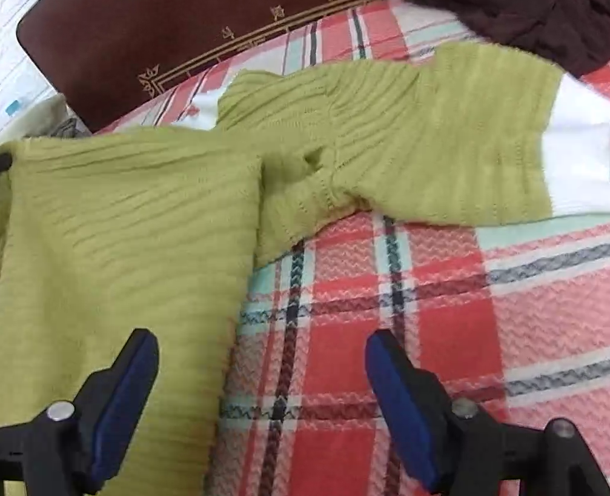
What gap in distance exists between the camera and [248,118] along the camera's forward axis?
26.4 centimetres

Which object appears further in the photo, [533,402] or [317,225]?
[317,225]

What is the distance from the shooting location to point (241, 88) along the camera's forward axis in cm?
27.8

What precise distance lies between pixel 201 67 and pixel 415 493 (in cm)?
51.4

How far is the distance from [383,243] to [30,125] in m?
0.52

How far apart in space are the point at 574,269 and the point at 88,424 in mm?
170

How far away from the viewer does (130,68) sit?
18.15 inches

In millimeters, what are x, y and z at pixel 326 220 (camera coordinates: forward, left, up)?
(193, -11, 14)

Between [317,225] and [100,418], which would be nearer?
[100,418]

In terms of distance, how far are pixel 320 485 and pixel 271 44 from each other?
17.14 inches

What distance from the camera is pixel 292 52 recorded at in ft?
1.18

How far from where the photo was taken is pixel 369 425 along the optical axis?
0.13 m

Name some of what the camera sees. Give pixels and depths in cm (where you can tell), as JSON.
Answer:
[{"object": "green sweater", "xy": [130, 236]}, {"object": "plaid bed", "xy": [487, 345], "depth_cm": 12.6}]

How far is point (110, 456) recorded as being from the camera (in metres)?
0.06

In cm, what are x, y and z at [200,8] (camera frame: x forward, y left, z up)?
(38.0, 12.0, 29.5)

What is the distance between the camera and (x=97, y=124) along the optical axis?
54.5 cm

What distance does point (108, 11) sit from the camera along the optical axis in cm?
38.1

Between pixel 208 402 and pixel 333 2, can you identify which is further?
pixel 333 2
